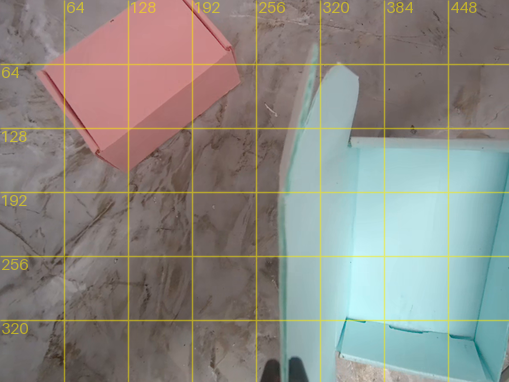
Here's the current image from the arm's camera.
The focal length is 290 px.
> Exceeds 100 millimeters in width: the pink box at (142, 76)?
yes
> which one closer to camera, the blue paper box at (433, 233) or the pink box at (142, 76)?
the blue paper box
